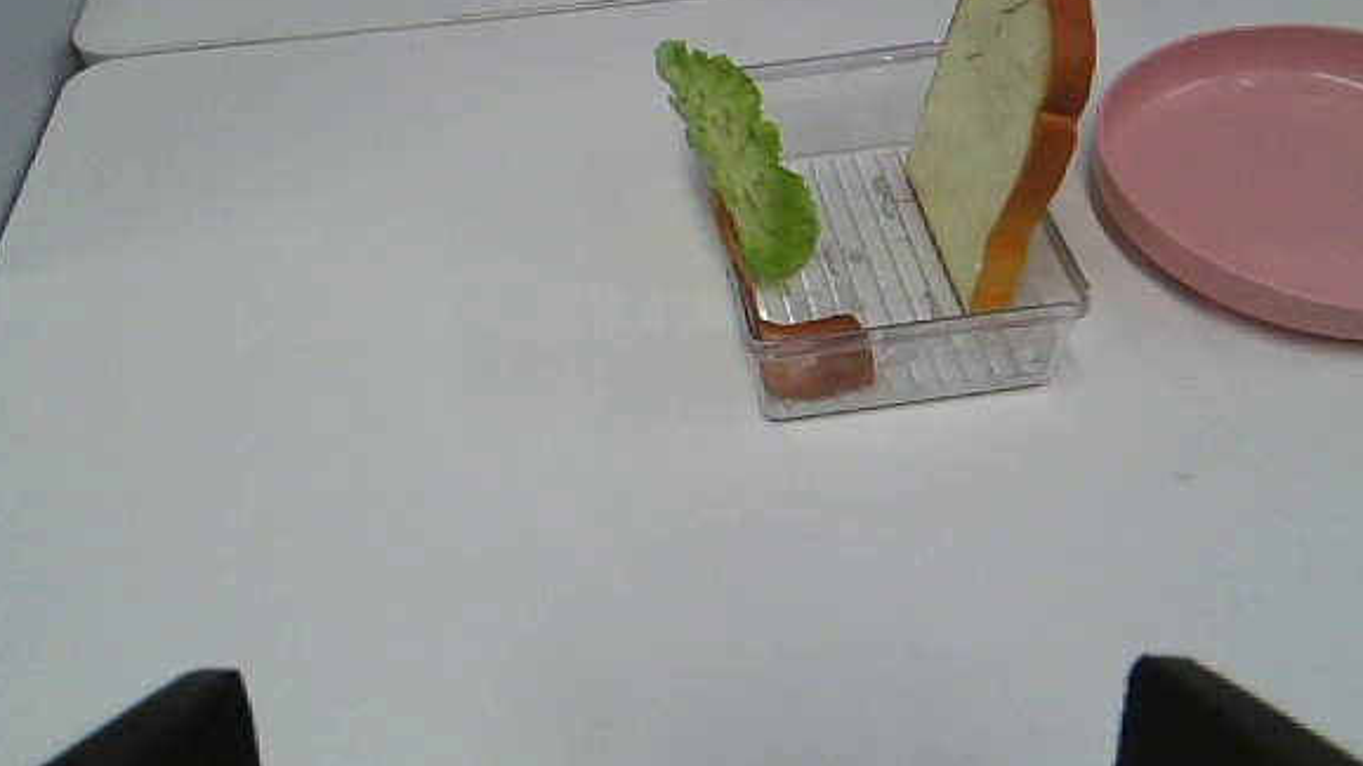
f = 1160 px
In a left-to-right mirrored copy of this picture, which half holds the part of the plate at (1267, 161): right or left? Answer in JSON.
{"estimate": "left"}
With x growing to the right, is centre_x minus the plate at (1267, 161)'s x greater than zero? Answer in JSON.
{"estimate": "no"}
